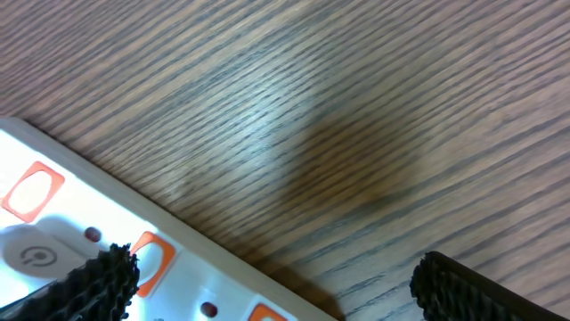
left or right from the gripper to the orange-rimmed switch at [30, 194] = Left
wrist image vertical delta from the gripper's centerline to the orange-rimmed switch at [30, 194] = Up 1.1 cm
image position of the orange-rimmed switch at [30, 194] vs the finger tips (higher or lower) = Higher
